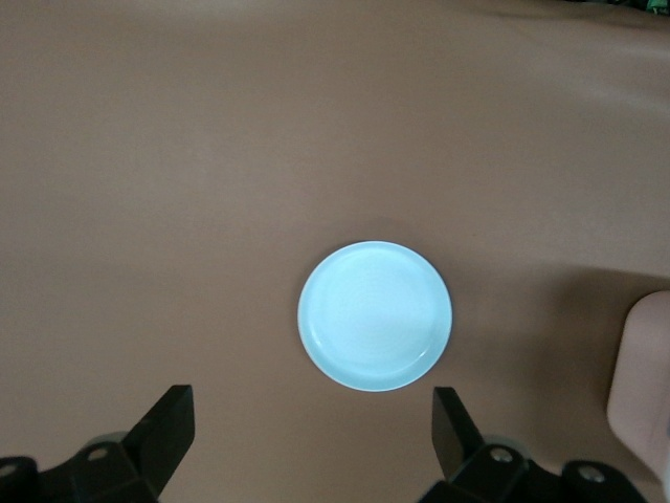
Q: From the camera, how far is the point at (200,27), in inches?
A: 19.7 in.
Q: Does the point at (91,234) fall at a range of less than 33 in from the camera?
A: Yes.
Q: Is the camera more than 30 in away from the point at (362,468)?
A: No.
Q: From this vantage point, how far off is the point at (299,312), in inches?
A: 19.6 in.
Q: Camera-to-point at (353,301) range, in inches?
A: 20.1 in.
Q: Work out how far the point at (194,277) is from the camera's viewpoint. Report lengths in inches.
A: 20.5 in.
